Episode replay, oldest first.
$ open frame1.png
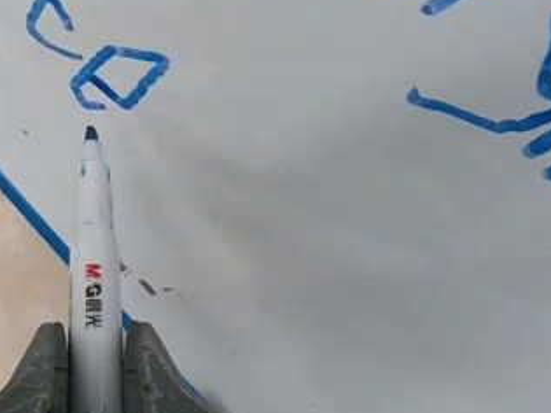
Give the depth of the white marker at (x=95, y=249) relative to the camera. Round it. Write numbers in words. Six inches.
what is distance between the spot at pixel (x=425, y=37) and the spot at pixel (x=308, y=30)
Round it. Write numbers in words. One inch.
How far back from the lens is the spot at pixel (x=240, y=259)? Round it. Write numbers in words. Eight inches.
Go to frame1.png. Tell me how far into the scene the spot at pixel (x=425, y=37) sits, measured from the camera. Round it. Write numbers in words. Six inches.
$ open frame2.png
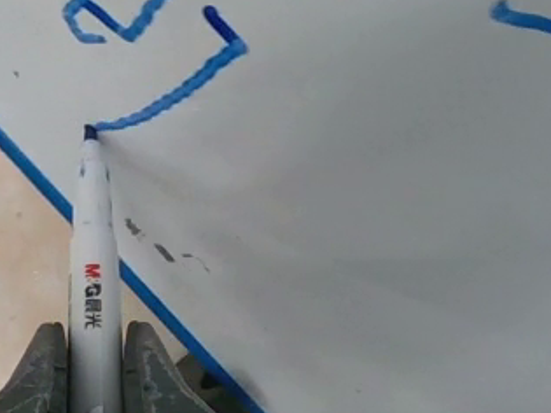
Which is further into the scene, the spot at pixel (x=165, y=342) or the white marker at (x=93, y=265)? The spot at pixel (x=165, y=342).
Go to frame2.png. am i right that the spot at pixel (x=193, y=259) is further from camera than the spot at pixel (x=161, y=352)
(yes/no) Yes.
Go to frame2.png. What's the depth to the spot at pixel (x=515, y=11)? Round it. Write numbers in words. Five inches.
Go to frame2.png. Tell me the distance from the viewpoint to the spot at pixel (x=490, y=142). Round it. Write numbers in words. Five inches.
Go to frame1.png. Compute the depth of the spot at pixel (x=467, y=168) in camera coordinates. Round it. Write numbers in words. Six inches.
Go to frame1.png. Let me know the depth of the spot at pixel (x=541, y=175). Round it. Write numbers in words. Six inches.
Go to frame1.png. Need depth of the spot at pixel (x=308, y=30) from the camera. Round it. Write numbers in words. Six inches.
